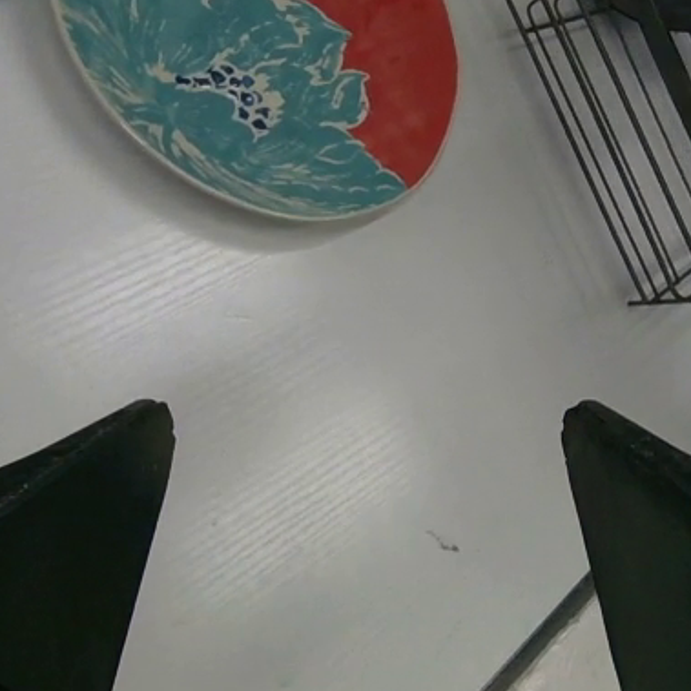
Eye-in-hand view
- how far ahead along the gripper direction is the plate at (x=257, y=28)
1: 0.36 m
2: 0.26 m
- 2
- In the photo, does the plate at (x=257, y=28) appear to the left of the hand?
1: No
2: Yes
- 2
